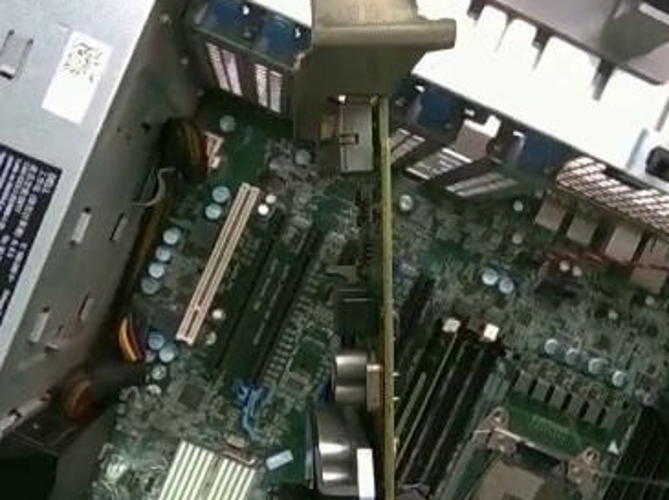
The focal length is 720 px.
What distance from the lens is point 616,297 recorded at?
39.3cm

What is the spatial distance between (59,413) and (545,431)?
0.820 ft

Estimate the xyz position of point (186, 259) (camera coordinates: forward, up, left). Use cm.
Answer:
(37.2, -0.5, 7.7)

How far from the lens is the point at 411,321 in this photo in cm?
37.8

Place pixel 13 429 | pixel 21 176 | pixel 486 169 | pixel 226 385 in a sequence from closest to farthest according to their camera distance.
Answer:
pixel 21 176 → pixel 13 429 → pixel 486 169 → pixel 226 385

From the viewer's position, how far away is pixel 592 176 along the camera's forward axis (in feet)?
1.04

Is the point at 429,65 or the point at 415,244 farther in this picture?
the point at 415,244

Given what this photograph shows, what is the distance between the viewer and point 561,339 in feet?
1.28

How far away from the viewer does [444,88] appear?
234 millimetres

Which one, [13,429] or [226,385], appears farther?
[226,385]

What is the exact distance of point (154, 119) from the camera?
29.7cm

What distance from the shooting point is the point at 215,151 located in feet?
1.16

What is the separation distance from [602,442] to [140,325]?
0.26 meters

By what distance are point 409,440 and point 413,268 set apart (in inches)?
3.61

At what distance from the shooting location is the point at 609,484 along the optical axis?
1.288 ft

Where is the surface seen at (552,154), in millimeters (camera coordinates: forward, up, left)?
(268, 34, -79)

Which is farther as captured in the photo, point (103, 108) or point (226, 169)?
point (226, 169)

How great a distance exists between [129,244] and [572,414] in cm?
24.9

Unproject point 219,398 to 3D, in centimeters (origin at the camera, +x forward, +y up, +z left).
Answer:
(37.4, -7.8, 6.1)

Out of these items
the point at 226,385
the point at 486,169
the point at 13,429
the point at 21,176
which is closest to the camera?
the point at 21,176

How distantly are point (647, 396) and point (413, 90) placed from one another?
8.98 inches

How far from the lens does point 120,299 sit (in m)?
0.37

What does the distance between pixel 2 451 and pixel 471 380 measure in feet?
0.78
